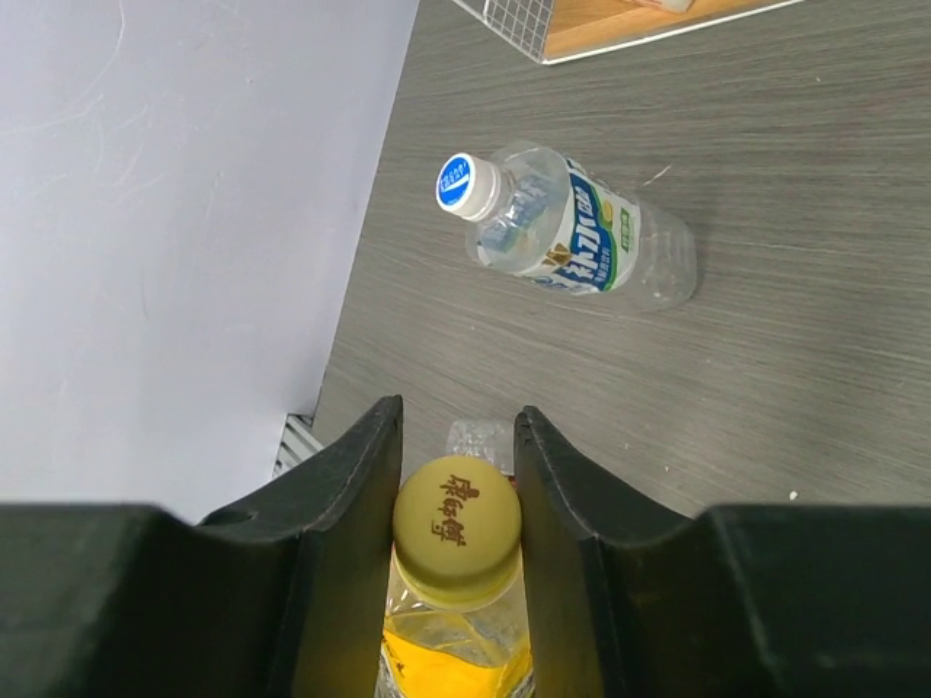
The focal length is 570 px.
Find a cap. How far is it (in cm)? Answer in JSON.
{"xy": [457, 508], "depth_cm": 11.7}
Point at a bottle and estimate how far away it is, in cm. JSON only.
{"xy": [550, 226], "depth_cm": 29.2}
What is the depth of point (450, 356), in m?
0.58
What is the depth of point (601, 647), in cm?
6.1
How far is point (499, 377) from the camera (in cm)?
52.2
